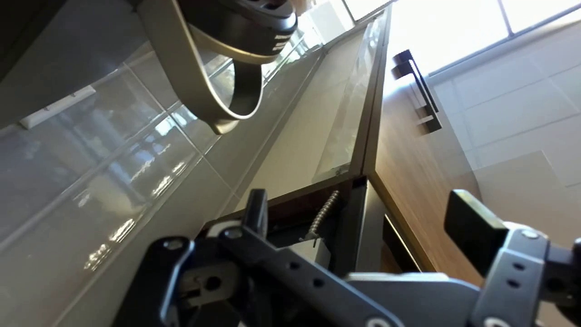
**Question:** So how far is the lid @ (240, 29) from the wooden cabinet @ (417, 181)? (Unit: inches)
**Answer:** 18.6 inches

**Question:** Compute the depth of the lid @ (240, 29) in camera coordinates. (Unit: inches)
**Answer:** 9.3 inches

**Question:** Of the two, the surface at (133, 247) and the surface at (388, 225), which one is farther back?
**Answer:** The surface at (133, 247)

**Question:** Could you check which is nearer to the camera, the surface at (470, 297) or the wooden cabinet @ (417, 181)?
**Answer:** The surface at (470, 297)

**Question:** What's the 3D distance the surface at (192, 294) to the surface at (152, 193)? (Unit: inches)
**Answer:** 19.9 inches

